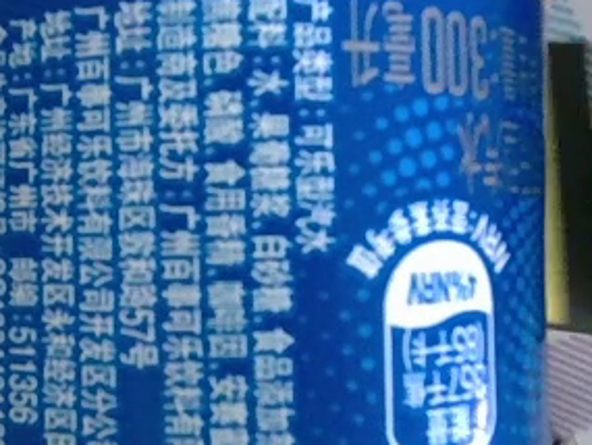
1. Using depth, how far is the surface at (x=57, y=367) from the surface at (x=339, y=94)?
1.2 in
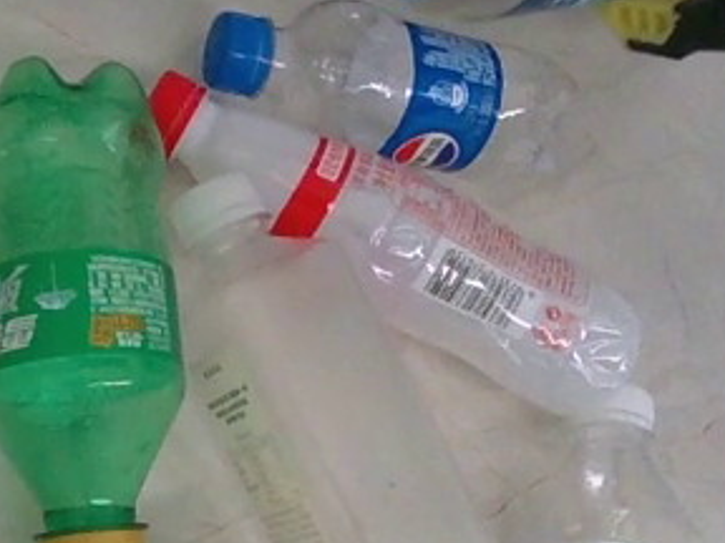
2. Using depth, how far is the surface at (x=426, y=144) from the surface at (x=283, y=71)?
2.6 in
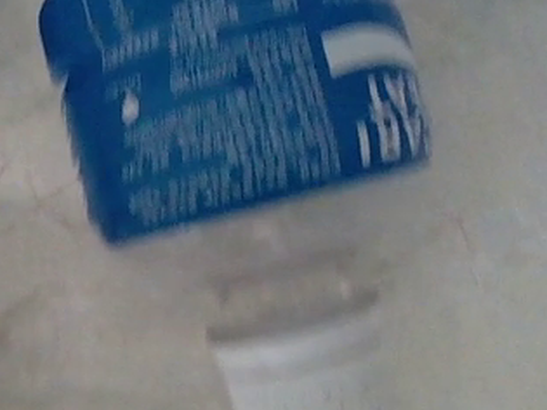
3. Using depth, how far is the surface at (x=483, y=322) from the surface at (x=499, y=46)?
2.4 in
